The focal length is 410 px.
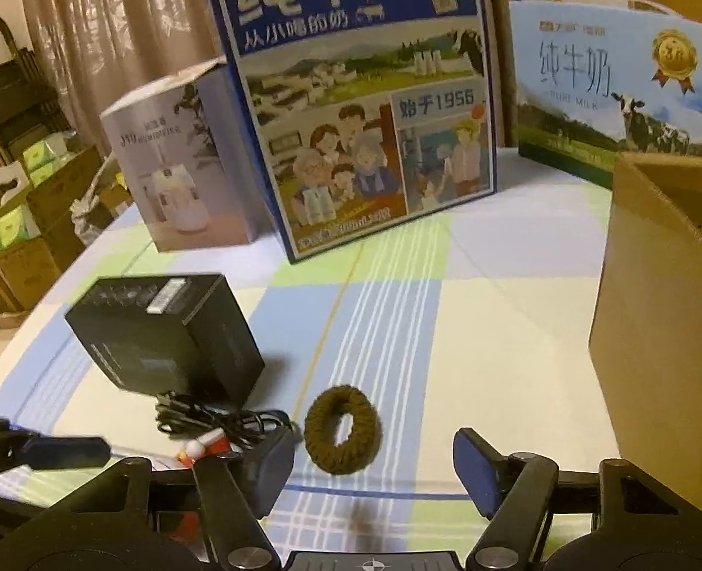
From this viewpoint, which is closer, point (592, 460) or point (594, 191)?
point (592, 460)

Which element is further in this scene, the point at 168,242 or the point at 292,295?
the point at 168,242

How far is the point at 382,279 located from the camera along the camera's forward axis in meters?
0.33

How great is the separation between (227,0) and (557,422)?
1.127 ft

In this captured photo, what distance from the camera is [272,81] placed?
28.7 cm

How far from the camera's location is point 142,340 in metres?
0.23

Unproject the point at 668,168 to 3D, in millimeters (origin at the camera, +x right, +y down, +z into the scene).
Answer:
(146, -60, 152)

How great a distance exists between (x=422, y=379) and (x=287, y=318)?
120 millimetres

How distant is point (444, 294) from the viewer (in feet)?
0.99

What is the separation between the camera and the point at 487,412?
0.21m

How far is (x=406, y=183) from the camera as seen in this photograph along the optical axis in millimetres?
371

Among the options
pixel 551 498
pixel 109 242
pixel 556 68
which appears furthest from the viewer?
pixel 109 242

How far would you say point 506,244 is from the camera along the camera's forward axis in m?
0.34

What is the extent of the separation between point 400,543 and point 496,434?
77 mm

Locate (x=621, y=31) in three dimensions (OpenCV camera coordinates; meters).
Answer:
(0.242, -0.246, 0.281)

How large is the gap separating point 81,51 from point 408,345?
6.009ft

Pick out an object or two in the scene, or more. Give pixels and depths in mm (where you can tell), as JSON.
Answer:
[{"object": "brown hair tie", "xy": [343, 436]}, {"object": "open cardboard box", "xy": [684, 352], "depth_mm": 111}, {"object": "tall blue milk carton", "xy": [363, 103], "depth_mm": 320}]

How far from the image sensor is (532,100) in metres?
0.42
